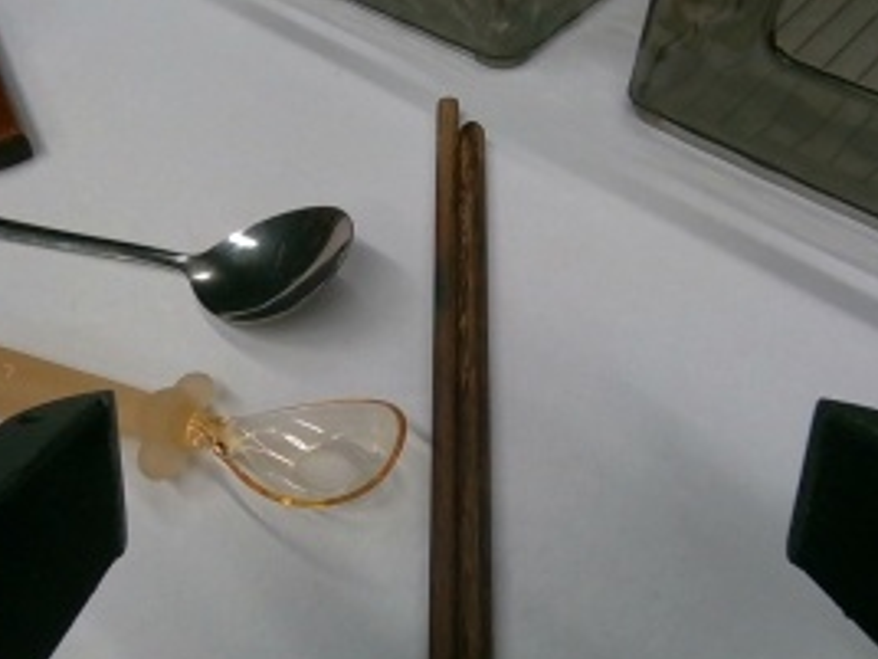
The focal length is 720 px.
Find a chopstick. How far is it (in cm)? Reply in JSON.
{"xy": [463, 627], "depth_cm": 13.2}
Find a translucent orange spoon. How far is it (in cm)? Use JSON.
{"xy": [312, 454], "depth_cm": 15.5}
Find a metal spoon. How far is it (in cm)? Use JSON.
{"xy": [273, 260], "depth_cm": 17.3}
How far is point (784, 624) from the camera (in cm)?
13.0
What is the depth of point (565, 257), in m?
0.185
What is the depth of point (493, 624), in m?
0.135
